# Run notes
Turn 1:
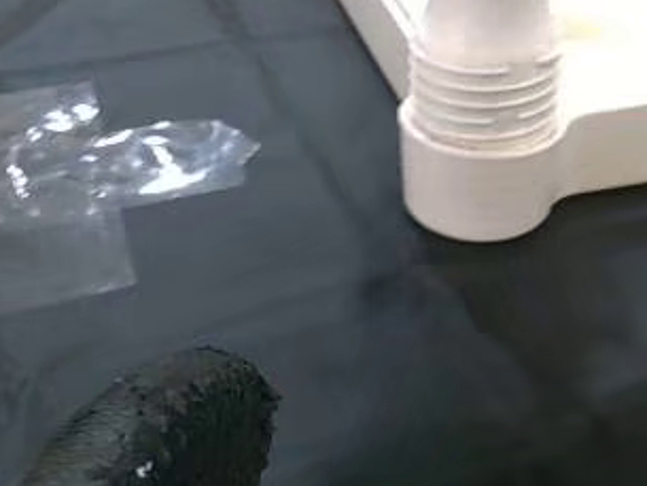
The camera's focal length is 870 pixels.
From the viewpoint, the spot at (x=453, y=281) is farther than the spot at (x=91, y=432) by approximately 218 mm.
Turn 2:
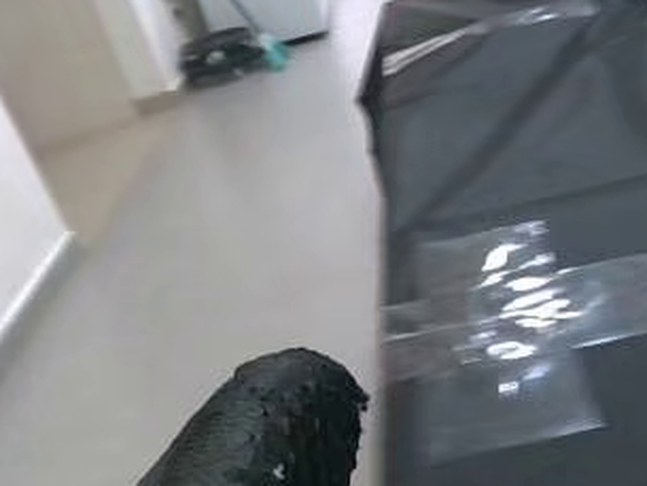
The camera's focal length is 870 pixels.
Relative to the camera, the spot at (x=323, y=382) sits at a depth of 94 mm.
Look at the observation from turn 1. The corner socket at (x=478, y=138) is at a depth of 290 mm.
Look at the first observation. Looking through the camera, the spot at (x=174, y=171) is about 362 mm away.
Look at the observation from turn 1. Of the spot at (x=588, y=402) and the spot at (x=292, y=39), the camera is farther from the spot at (x=292, y=39).
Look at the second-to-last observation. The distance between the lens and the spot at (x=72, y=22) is 481 mm.
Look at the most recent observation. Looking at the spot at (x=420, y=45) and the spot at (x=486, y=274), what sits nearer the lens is the spot at (x=486, y=274).
